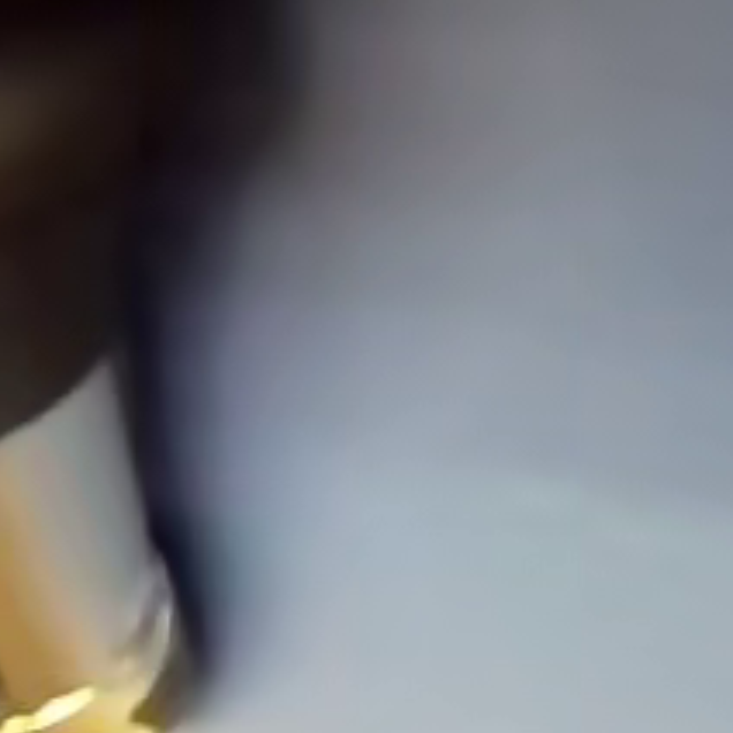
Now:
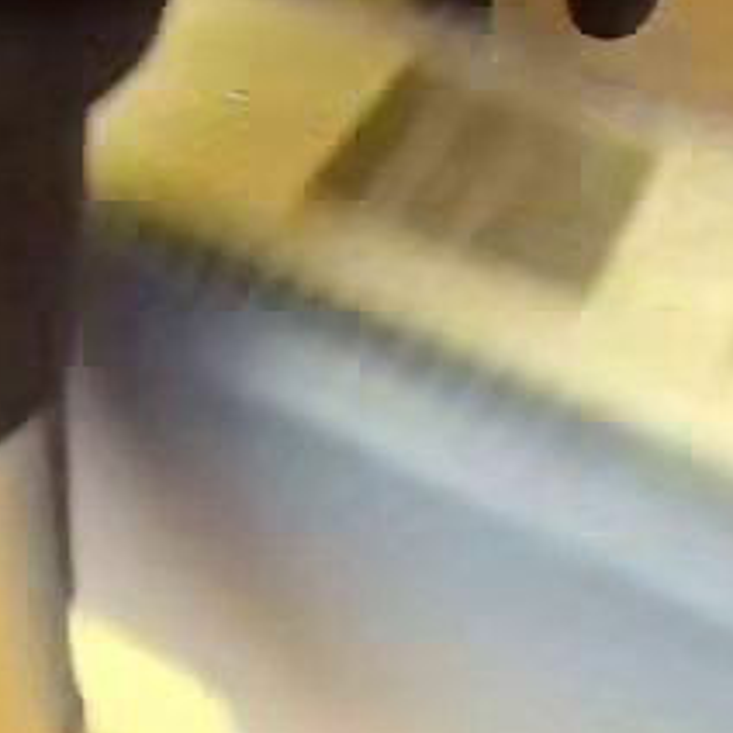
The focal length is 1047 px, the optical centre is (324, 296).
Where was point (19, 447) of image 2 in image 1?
on the gripper
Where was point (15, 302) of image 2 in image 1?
on the gripper
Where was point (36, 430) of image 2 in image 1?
on the gripper
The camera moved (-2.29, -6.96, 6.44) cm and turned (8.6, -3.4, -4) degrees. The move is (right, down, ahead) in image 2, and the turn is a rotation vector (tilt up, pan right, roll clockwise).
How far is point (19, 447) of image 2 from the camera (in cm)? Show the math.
Match in image 1: it moves with the camera, so can't triangulate
Depth ≈ 7.4 cm
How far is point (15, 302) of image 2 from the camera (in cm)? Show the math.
Match in image 1: it moves with the camera, so can't triangulate
Depth ≈ 6.8 cm
